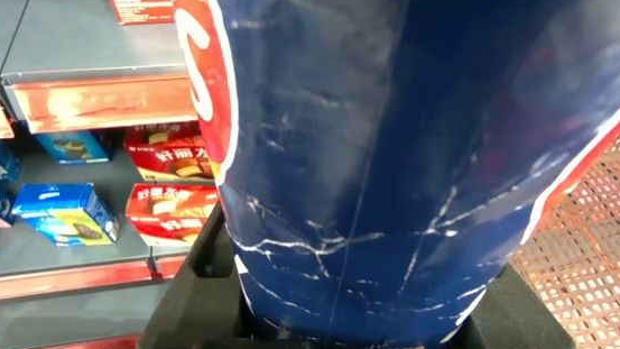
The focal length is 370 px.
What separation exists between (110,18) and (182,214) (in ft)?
0.977

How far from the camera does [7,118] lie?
0.296 metres

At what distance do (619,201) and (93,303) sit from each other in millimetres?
1042

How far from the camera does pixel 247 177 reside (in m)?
0.054

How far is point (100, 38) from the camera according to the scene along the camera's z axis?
0.309m

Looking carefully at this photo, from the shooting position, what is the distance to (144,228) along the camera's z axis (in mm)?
571

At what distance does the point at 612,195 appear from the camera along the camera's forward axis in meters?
0.458

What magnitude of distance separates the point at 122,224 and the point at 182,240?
11.3cm

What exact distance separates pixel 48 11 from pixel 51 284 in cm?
47.2

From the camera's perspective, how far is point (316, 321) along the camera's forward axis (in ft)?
0.226

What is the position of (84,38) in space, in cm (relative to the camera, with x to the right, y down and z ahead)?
(-19.0, -11.4, 30.8)

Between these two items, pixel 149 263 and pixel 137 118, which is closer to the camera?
pixel 137 118

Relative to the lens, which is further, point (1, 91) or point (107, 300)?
point (107, 300)

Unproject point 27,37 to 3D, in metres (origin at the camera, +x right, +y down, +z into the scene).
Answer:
(-0.236, -0.114, 0.304)

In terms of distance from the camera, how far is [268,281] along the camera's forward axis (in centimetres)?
6.6

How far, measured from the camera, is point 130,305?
0.877m

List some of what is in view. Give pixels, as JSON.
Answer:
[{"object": "blue pack", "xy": [377, 144]}]

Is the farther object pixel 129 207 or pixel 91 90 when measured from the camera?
pixel 129 207
